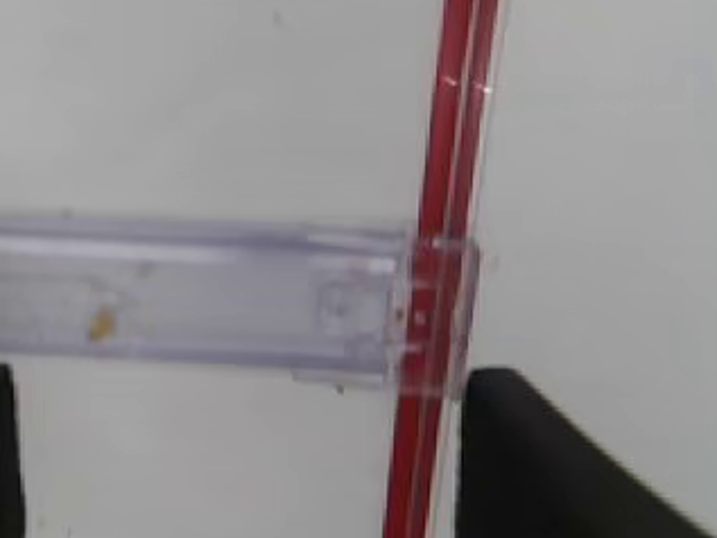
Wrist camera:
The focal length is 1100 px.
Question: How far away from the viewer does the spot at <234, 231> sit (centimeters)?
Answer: Estimated at 23.4 cm.

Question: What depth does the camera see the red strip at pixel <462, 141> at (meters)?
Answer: Its depth is about 0.228 m.

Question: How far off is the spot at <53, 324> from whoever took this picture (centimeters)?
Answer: About 24.2 cm from the camera.

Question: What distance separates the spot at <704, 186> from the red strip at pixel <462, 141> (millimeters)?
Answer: They're about 51 mm apart.

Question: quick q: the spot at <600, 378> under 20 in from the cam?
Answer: yes

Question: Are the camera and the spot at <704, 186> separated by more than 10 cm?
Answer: yes

